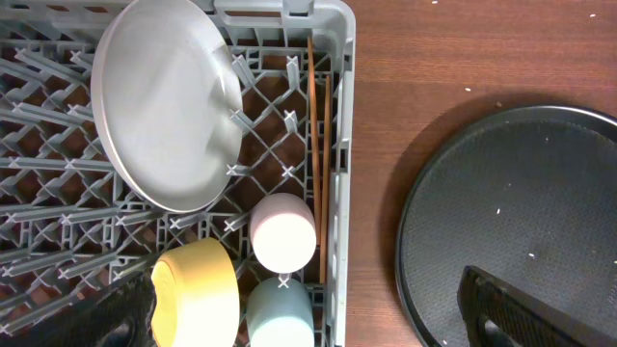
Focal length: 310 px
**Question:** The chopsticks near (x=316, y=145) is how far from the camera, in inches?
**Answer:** 14.5

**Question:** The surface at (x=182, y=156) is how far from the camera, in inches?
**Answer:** 11.6

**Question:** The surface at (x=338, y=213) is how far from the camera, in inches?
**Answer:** 11.5

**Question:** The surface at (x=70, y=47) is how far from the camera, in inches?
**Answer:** 14.8

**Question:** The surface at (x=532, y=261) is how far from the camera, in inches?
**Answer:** 15.1

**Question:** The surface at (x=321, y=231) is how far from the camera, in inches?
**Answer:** 14.2

